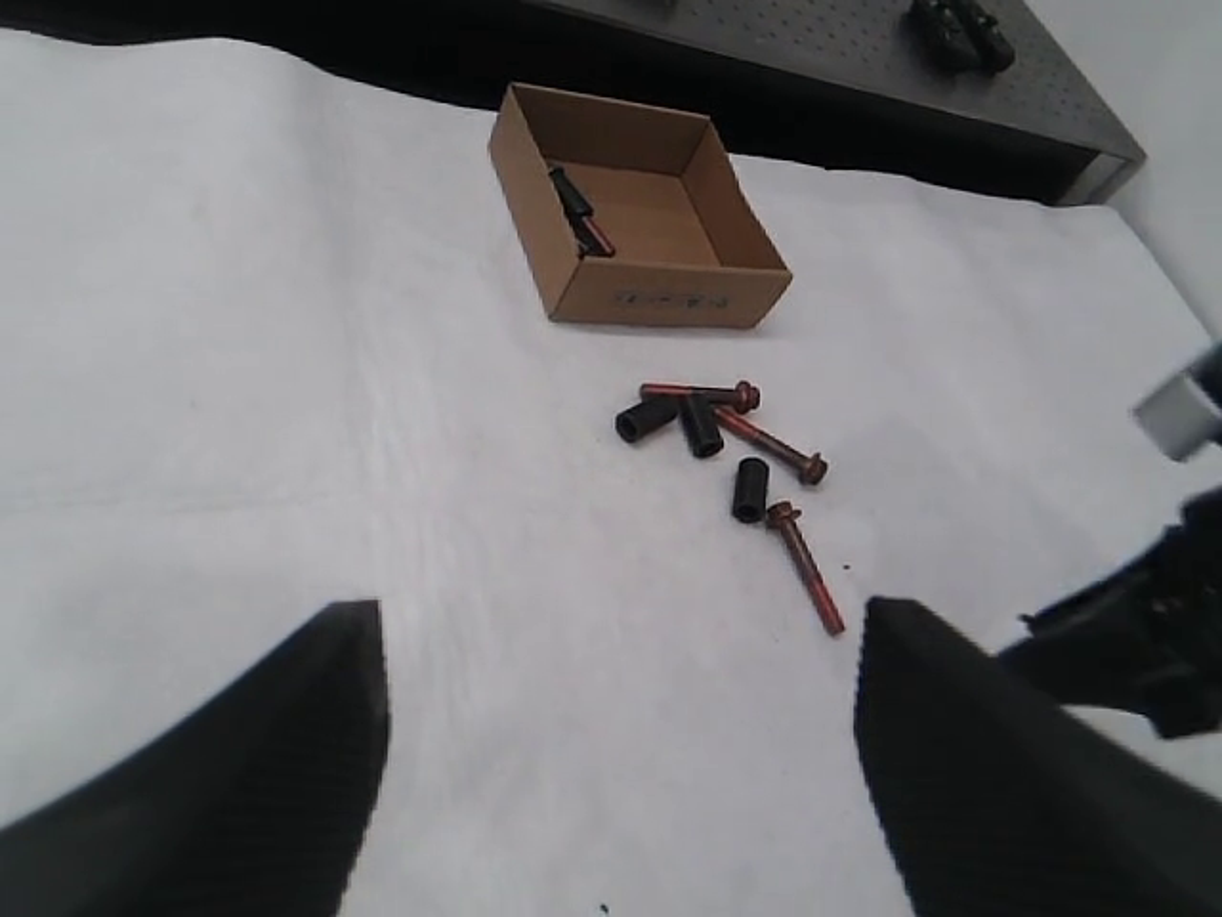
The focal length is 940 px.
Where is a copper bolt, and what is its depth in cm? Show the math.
Position in the image: (783, 514)
Endpoints: (775, 503), (845, 626)
Apparent span = √((845 - 775)² + (626 - 503)²) = 142 px
Physical span ≈ 7.4 cm
Distance = focal length × physical span / apparent span = 940 × 7.4 / 142 = 49.0 cm
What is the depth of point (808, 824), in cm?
43.4
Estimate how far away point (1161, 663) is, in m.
0.36
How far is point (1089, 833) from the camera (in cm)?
6.9
